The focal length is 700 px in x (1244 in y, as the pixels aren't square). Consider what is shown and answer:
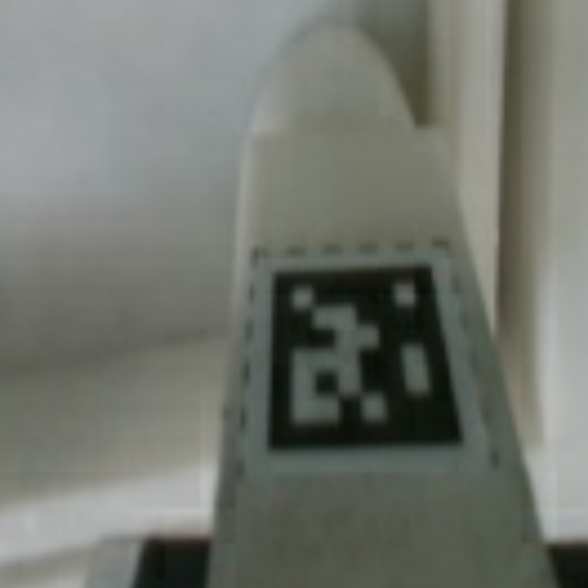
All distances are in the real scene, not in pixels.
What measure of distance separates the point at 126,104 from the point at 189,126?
0.039ft

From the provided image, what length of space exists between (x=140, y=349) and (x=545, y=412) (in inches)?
3.18

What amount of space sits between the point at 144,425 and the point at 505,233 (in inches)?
2.88

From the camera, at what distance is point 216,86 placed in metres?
0.13

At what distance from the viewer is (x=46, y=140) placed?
0.444 feet

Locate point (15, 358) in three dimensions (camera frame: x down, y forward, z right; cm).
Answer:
(0.7, 14.8, -5.7)

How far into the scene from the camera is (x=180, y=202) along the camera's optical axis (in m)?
0.14

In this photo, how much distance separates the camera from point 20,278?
14.3 centimetres

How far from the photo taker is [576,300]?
12.4cm

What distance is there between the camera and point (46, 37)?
5.12 inches

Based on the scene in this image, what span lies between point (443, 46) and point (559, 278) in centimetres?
3.2

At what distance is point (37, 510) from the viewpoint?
0.442 ft

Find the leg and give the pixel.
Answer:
(363, 349)

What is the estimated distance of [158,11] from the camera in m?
0.13

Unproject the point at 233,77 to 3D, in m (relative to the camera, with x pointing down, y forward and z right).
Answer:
(-0.023, 0.134, -0.012)
